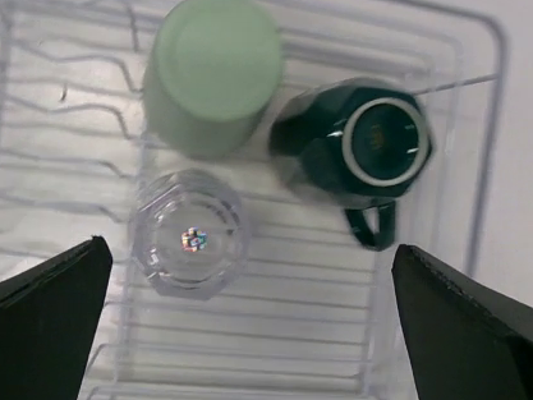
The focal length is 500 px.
<question>Scanning the photo from its right edge to its left, does the centre come after or before the dish rack at (x=12, y=24)?</question>
<answer>Before.</answer>
<question>Were the pale green tumbler at (x=214, y=72) and the dark teal mug at (x=350, y=142) swapped, would the camera then see the dark teal mug at (x=350, y=142) to the right or left of the pale green tumbler at (x=214, y=72)?</question>
<answer>Left.</answer>
<question>Without any mirroring error, which side of the gripper does the dark teal mug at (x=350, y=142) show up on in the camera image, right or left?</question>
<answer>Right.</answer>
